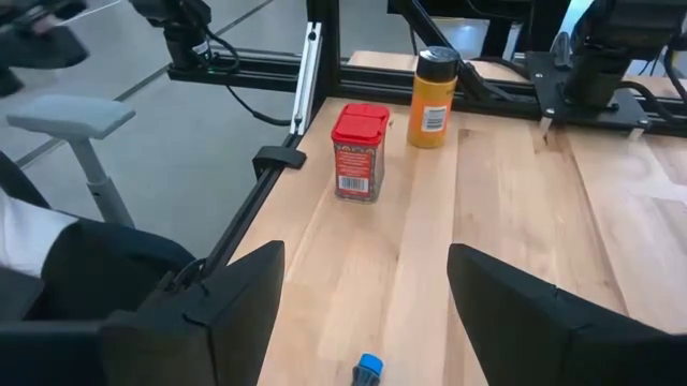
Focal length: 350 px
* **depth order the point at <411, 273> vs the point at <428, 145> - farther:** point at <428, 145>
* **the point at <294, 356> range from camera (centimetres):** 25.6
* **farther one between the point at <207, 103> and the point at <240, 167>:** point at <207, 103>
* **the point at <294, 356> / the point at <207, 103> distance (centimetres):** 215.1
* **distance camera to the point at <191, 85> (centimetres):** 232.8
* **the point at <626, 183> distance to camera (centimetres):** 38.0
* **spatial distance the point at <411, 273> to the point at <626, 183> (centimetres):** 27.6
